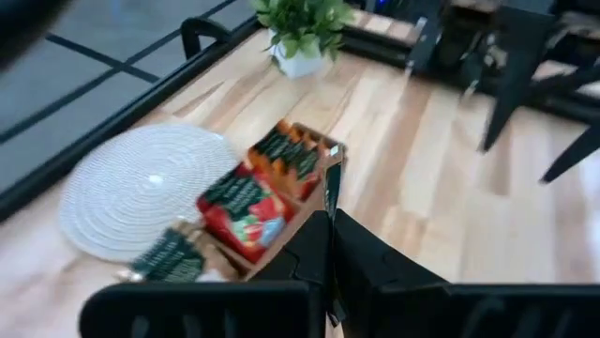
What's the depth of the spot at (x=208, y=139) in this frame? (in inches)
The spot at (x=208, y=139) sits about 15.8 in away.

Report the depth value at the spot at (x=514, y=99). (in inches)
Looks like 7.0 in.

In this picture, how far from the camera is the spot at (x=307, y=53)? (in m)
Looks like 0.431 m.

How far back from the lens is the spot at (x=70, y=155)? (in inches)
It's about 14.0 in away.

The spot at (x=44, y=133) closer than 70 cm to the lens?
no

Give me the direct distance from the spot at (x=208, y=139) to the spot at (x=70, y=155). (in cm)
Approximately 15.9 cm.

